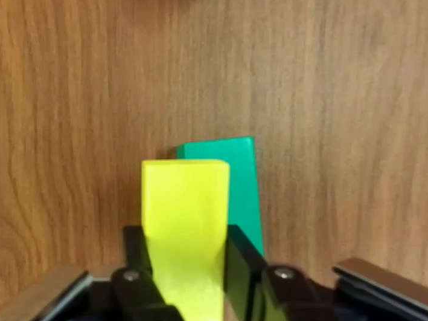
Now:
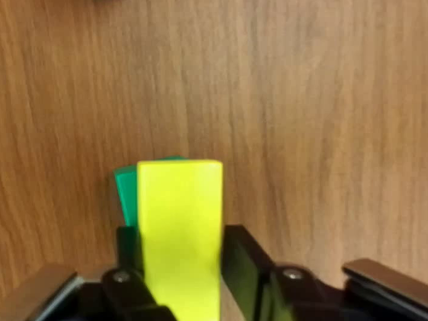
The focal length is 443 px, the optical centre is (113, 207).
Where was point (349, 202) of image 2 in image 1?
[398, 203]
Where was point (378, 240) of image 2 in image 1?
[423, 244]
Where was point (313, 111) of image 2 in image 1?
[370, 113]
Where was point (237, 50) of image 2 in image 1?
[304, 49]
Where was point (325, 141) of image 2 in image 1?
[380, 142]
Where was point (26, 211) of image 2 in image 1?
[91, 175]
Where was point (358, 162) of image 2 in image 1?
[410, 166]
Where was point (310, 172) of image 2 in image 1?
[362, 170]
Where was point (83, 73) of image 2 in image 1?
[159, 55]
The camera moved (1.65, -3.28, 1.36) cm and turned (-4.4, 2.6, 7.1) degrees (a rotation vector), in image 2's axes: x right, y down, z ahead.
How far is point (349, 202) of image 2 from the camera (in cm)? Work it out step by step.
In image 1: (398, 203)
Lens distortion: small
Corrected for the turn = (398, 203) rotated by (4.4, -2.6, -7.1) degrees = (367, 136)
Disparity in y = 136 − 202 = -66 px
Pixels from centre = 136 − 207 = -71 px
Depth = (focal length × move down − pixels from centre × move ahead) / disparity = (443 × (-3.28) − (-71) × 1.36) / (-66) = (-1453.04 − (-96.56)) / (-66) = -1356.48 / (-66) = 20.6 cm
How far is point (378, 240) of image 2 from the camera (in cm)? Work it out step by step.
In image 1: (423, 244)
Lens distortion: small
Corrected for the turn = (423, 244) rotated by (4.4, -2.6, -7.1) degrees = (394, 173)
Disparity in y = 173 − 240 = -67 px
Pixels from centre = 173 − 207 = -34 px
Depth = (focal length × move down − pixels from centre × move ahead) / disparity = (443 × (-3.28) − (-34) × 1.36) / (-67) = (-1453.04 − (-46.24)) / (-67) = -1406.8 / (-67) = 21.0 cm
